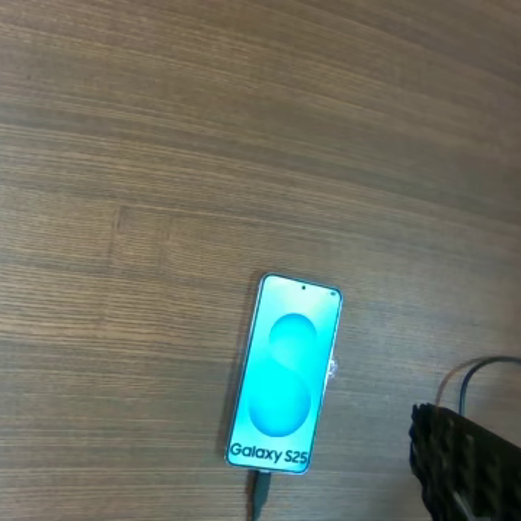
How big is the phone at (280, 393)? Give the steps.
Real size: about 14.5 cm
Edge pixels: (265, 470), (303, 281)
Size in pixels = sqrt((303 - 265)^2 + (470 - 281)^2) = 193 px
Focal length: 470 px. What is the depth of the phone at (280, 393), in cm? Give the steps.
Distance = focal length * real size / size in pixels = 470 * 14.5 / 193 = 35.3 cm
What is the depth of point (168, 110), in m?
0.345
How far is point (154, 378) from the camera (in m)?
0.338
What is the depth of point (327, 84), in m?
0.383
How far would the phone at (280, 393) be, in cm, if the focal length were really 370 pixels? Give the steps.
Distance = focal length * real size / size in pixels = 370 * 14.5 / 193 = 27.8 cm
